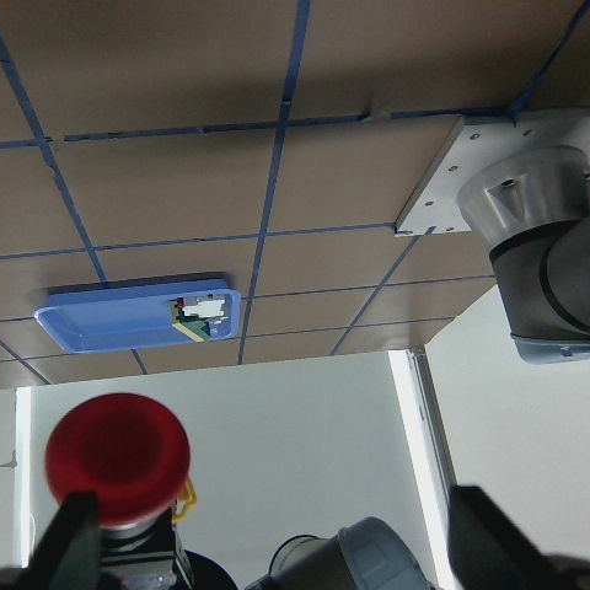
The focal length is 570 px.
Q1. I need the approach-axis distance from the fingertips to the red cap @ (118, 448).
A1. 0.6 cm

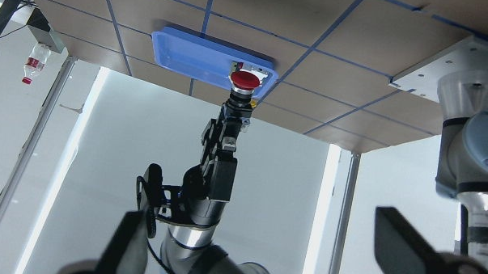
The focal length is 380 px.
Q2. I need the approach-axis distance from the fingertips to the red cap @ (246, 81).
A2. 40.6 cm

